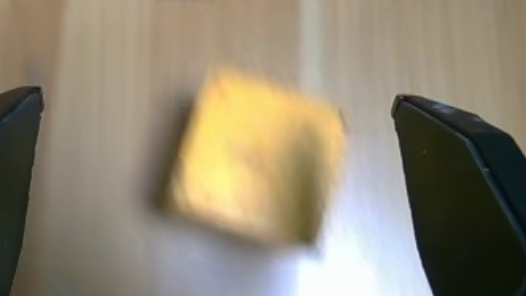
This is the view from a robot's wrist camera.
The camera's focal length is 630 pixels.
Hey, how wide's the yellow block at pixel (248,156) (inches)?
Around 1.6 inches, I'd say.
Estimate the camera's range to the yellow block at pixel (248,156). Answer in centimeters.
Around 16.1 centimeters.
